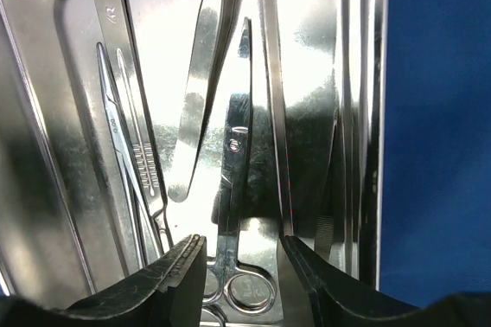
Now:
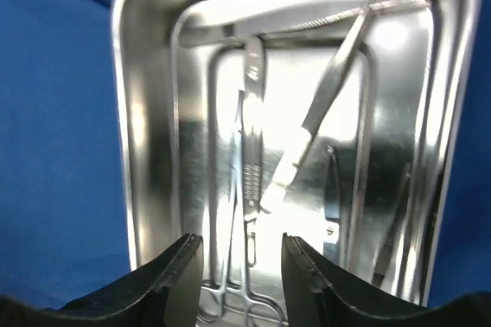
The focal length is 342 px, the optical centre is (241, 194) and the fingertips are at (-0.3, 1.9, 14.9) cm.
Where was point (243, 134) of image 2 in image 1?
[121, 105]
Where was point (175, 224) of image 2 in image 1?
[70, 232]
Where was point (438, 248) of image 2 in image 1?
[383, 215]
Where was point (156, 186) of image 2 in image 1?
[30, 192]
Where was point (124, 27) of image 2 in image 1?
out of view
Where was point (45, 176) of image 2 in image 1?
out of view
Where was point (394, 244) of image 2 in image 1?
[333, 211]
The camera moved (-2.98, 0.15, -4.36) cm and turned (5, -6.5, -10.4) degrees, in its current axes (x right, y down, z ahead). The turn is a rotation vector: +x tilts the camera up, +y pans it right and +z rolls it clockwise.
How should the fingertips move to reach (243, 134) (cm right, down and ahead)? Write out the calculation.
Same point in image 1: (121, 105)
Lens distortion: small
Corrected for the turn = (121, 105) rotated by (-5, 6.5, 10.4) degrees = (179, 123)
Shift in x = 179 − 243 = -64 px
Pixels from centre = 179 − 241 = -62 px
Depth = (focal length × move right − pixels from centre × move ahead) / shift = (342 × (-2.98) − (-62) × (-4.36)) / (-64) = (-1019.16 − 270.32) / (-64) = -1289.48 / (-64) = 20.1 cm
Right of the camera = (x − centre x) × depth / focal length = (243 − 241) × 20.1 / 342 = 0.1 cm
Down from the camera = (y − centre y) × depth / focal length = (134 − 194) × 20.1 / 342 = -3.5 cm
Offset = (right, down, depth) − fingertips = (0.1, -3.5, 20.1) − (-0.3, 1.9, 14.9) = (0.4, -5.4, 5.2) cm
Between the fingers? no
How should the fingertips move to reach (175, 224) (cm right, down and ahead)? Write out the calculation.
Same point in image 1: (70, 232)
Lens distortion: small
Corrected for the turn = (70, 232) rotated by (-5, 6.5, 10.4) degrees = (108, 233)
Shift in x = 108 − 175 = -67 px
Pixels from centre = 108 − 241 = -133 px
Depth = (focal length × move right − pixels from centre × move ahead) / shift = (342 × (-2.98) − (-133) × (-4.36)) / (-67) = (-1019.16 − 579.88) / (-67) = -1599.04 / (-67) = 23.9 cm
Right of the camera = (x − centre x) × depth / focal length = (175 − 241) × 23.9 / 342 = -4.6 cm
Down from the camera = (y − centre y) × depth / focal length = (224 − 194) × 23.9 / 342 = 2.1 cm
Offset = (right, down, depth) − fingertips = (-4.6, 2.1, 23.9) − (-0.3, 1.9, 14.9) = (-4.3, 0.2, 9.0) cm
Between the fingers? no
